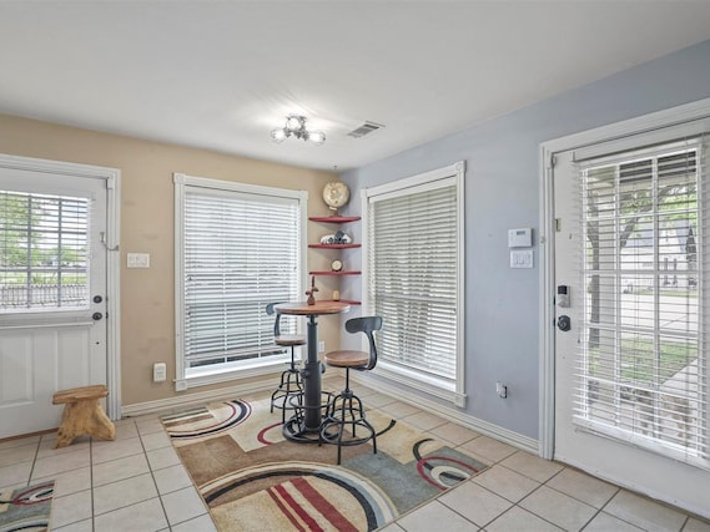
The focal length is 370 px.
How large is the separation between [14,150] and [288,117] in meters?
2.18

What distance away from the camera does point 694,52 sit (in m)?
2.02

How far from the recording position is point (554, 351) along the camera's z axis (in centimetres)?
260

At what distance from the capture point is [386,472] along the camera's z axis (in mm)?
2458

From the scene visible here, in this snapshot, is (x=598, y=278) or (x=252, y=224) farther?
(x=252, y=224)

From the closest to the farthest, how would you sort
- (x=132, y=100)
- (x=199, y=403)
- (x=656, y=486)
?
(x=656, y=486)
(x=132, y=100)
(x=199, y=403)

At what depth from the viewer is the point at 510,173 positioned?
2874mm

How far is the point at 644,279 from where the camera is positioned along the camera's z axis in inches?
86.0

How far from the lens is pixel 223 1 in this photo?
1.70 m

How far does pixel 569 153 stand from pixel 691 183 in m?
0.70

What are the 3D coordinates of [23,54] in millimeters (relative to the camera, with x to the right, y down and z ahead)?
(-1866, -1193, 2111)

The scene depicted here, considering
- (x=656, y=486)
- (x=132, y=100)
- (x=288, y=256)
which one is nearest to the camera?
(x=656, y=486)

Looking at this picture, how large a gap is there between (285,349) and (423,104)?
10.00ft

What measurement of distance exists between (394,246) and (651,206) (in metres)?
2.30

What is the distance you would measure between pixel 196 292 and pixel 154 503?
2082 mm

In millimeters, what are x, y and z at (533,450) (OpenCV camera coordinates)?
(1296, 1340, 2697)

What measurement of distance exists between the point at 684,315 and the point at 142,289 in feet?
13.3

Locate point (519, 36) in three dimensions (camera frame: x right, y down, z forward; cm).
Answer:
(86, -120, 195)

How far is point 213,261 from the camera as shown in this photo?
13.0 ft

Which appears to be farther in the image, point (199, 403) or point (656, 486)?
point (199, 403)

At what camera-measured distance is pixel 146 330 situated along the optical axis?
11.5 ft

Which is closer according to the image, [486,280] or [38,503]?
[38,503]

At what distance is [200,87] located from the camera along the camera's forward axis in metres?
2.50
